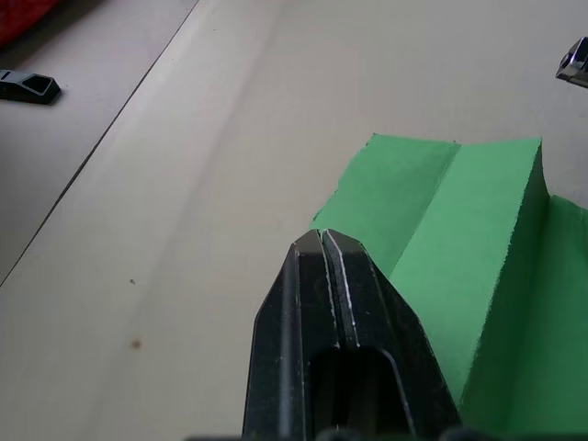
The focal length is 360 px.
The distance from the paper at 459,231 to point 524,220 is 2.0 centimeters.
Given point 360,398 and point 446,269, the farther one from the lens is point 446,269.
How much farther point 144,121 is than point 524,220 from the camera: 9.2 centimeters.
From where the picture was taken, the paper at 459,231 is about 11.3 centimeters away.
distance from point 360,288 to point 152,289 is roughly 10.3 centimeters
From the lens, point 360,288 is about 6.6 centimeters away.
